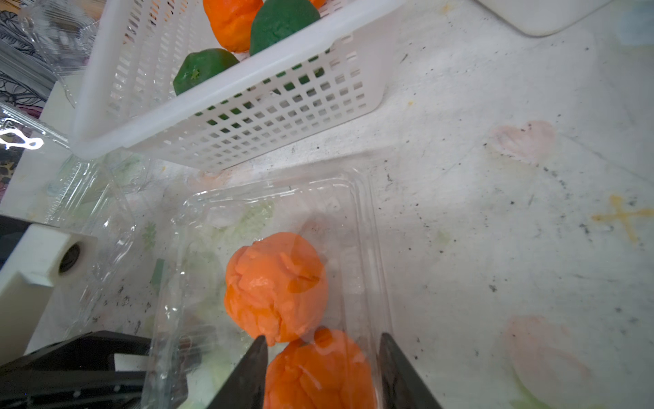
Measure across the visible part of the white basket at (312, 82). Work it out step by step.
Real size ≈ 24.5 cm
Edge pixels: (82, 85), (385, 85)
Size in pixels = 385 - 82 = 303 px
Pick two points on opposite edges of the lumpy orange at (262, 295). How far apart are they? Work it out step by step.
Real size ≈ 6.7 cm
Edge pixels: (226, 310), (324, 270)
Size in pixels = sqrt((324 - 226)^2 + (310 - 270)^2) = 106 px
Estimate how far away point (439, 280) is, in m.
0.153
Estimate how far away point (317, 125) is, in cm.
20.2
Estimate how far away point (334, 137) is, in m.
0.214
